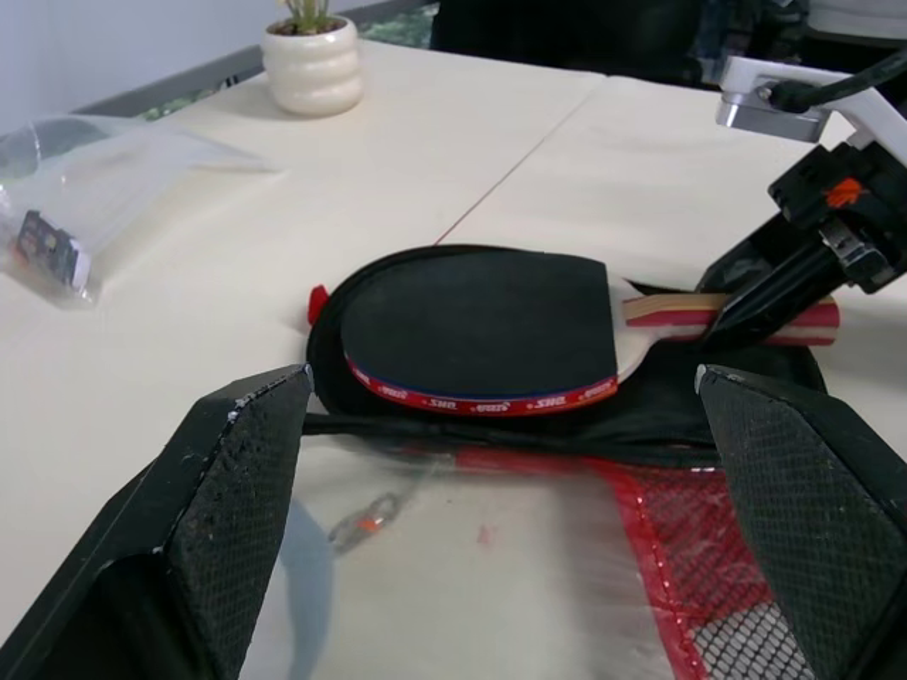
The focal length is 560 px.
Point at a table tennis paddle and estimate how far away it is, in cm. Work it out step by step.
Pixel: (492, 332)
Edge pixels: (342, 333), (700, 333)
Size in the image = 700 - 342 = 358 px
Real size ≈ 18.7 cm
Distance from the camera = focal length × real size / size in the image = 560 × 18.7 / 358 = 29.3 cm
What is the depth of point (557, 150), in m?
0.507
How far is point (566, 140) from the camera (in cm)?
52.3
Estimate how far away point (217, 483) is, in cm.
6.6
